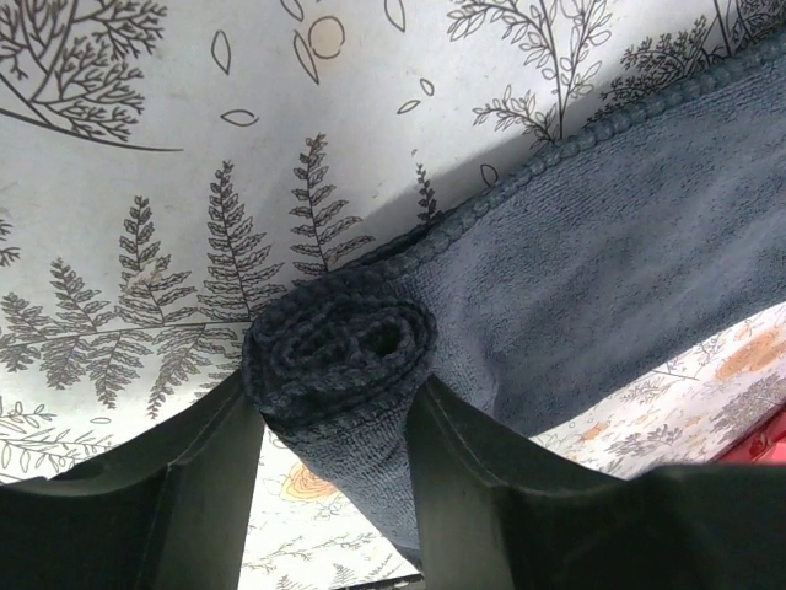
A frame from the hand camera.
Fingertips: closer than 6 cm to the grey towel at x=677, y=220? No
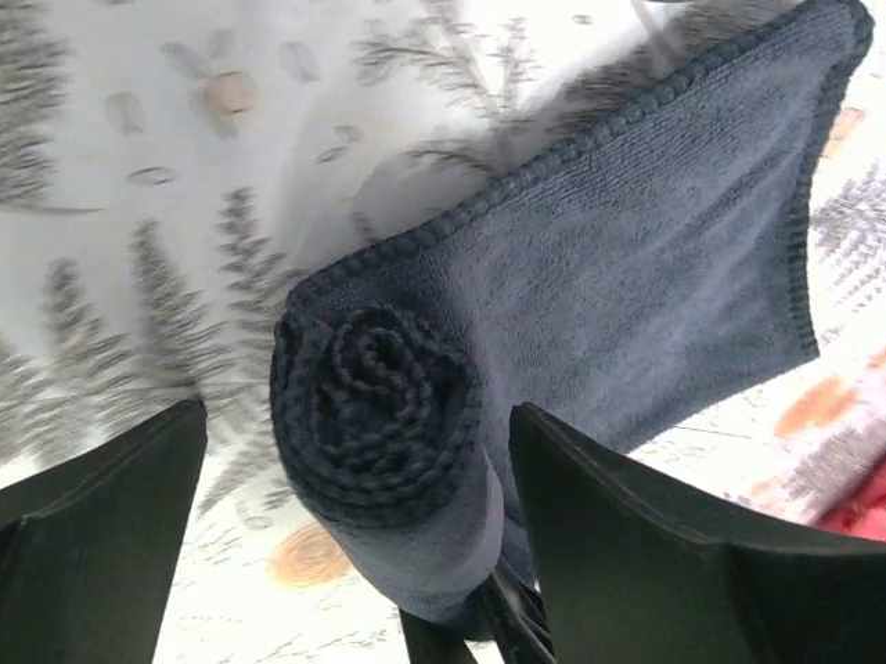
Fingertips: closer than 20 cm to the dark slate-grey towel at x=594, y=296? Yes
